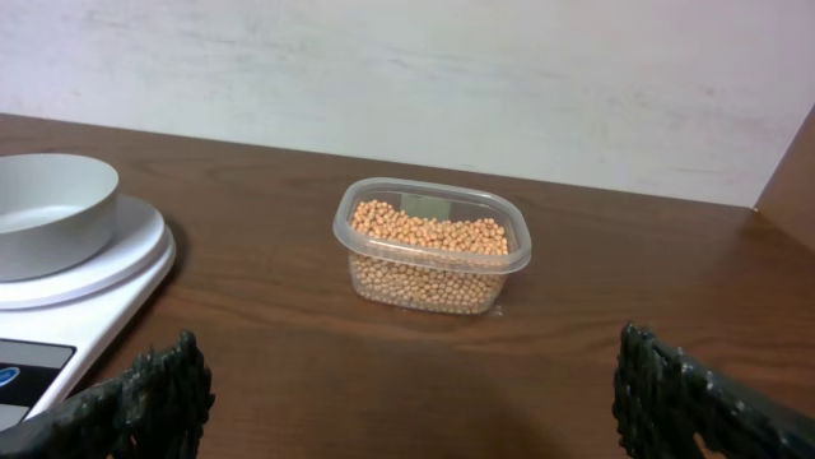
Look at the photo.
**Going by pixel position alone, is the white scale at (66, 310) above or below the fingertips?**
above

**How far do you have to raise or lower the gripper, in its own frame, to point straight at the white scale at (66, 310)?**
9.4 cm down

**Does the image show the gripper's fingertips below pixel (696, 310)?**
yes

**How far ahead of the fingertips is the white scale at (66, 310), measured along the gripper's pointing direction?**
15.4 cm

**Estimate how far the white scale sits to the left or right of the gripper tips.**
22.8 cm left

